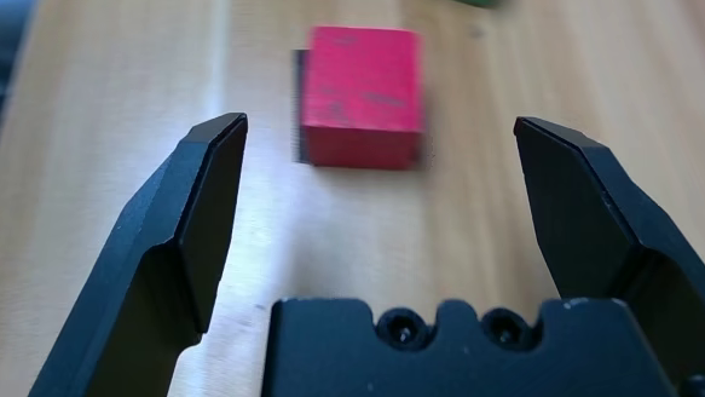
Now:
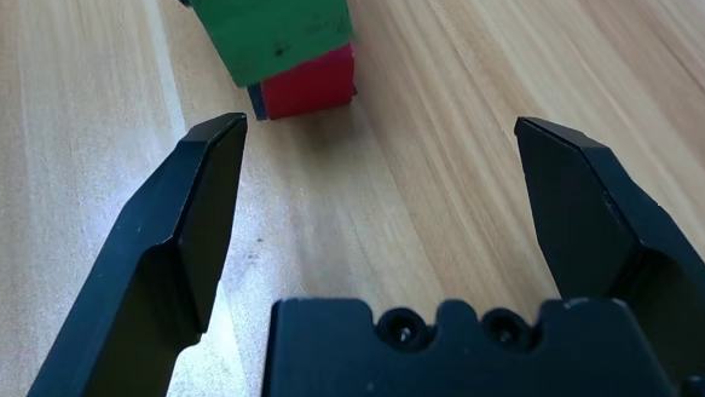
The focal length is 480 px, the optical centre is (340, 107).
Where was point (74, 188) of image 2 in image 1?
[88, 187]
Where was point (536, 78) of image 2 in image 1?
hidden
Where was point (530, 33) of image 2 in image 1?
[652, 134]
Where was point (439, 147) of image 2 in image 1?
[497, 252]
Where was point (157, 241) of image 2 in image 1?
on the gripper
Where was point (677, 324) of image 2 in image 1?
on the gripper
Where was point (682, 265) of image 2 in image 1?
on the gripper
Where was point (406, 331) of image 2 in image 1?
on the gripper
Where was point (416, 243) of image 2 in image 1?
hidden
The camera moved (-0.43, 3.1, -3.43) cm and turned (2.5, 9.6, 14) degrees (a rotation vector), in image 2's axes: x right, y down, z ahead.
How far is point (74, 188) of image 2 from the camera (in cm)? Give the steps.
In image 1: (88, 187)
Lens distortion: small
With the camera's turn undone = (88, 187) rotated by (-2.5, -9.6, -14) degrees = (6, 295)
Disparity in y = 295 - 188 = 107 px
Pixels from centre = 295 - 107 = 188 px
Depth = (focal length · move down - pixels from centre · move ahead) / disparity = (480 · 3.1 - 188 · (-3.43)) / 107 = (1488 - (-644.84)) / 107 = 2132.84 / 107 = 19.9 cm
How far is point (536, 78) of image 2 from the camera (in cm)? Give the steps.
In image 1: hidden, so can't triangulate
Depth by eye ≈ 23.4 cm
